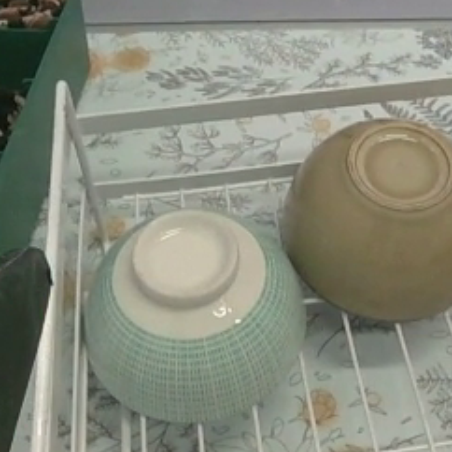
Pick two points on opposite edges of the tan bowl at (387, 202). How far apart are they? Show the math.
Physical size: about 9.9 cm
Opposite edges: (347, 311), (427, 128)
Apparent size = sqrt((427 - 347)^2 + (311 - 128)^2) = 200 px
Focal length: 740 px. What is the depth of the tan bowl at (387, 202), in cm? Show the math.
Depth = focal length * physical size / apparent size = 740 * 9.9 / 200 = 36.6 cm
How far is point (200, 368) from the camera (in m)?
0.322
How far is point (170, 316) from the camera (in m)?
0.324
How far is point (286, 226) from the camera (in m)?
0.387
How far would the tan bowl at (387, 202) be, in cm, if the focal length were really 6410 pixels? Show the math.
Depth = focal length * physical size / apparent size = 6410 * 9.9 / 200 = 317.3 cm
